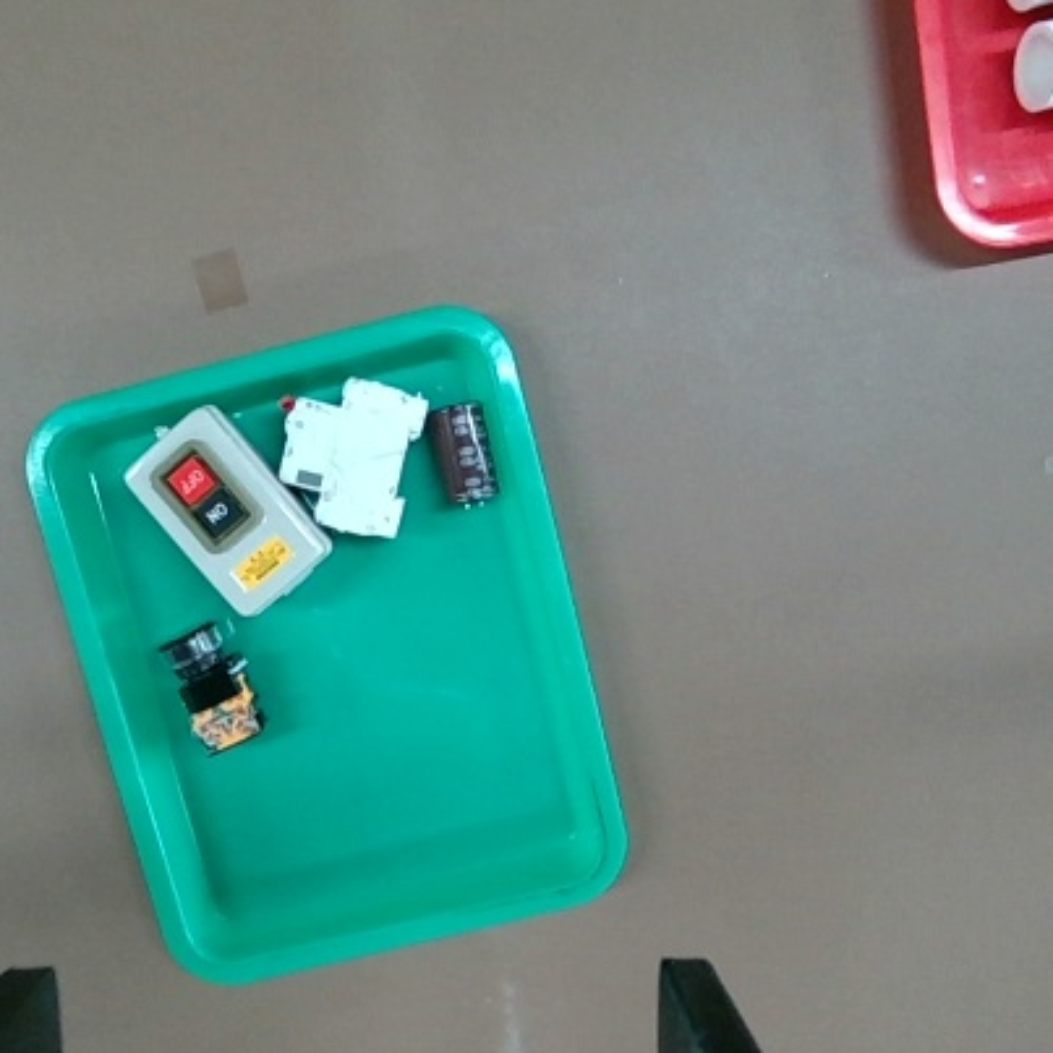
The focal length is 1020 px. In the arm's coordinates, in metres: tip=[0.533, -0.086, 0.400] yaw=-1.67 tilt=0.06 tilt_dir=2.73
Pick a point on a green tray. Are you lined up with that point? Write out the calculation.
Green tray: pixel (424, 795)
Going straight down, the gripper lands at: (424, 606)
Offset right in the picture ≈ -0.002 m
Offset up in the picture ≈ -0.110 m
Picture right, in the arm's axes = (cos(yaw), sin(yaw)) = (cos(-1.67), sin(-1.67)) = (-0.099, -0.995)
Picture up, in the arm's axes = (-sin(yaw), cos(yaw)) = (0.995, -0.099)
Move = offset right × picture right + offset up × picture up = -0.002 × (-0.099, -0.995) + (-0.110) × (0.995, -0.099) = (-0.109, 0.013) m
New position = tip + move = (0.533, -0.086) + (-0.109, 0.013) = (0.424, -0.073) m
Length of the move = √((-0.109)² + 0.013²) = 0.110 m
Lined up (within 0.02 m)? 0.110 ≥ 0.02, so no
